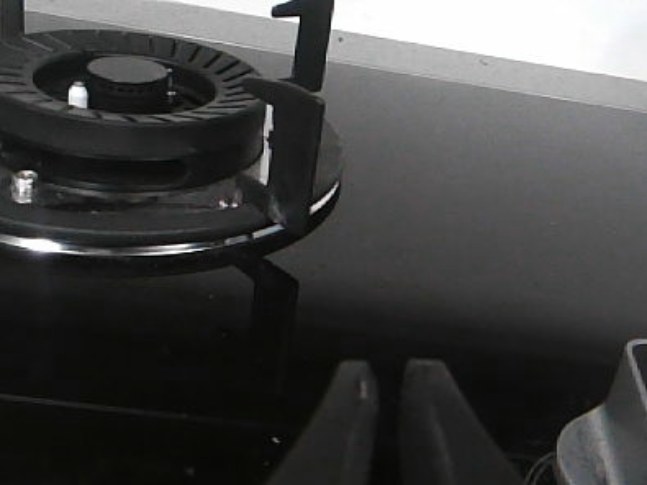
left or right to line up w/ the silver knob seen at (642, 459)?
Should be right.
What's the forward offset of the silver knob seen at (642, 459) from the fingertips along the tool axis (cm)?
The silver knob seen at (642, 459) is 4.4 centimetres ahead.
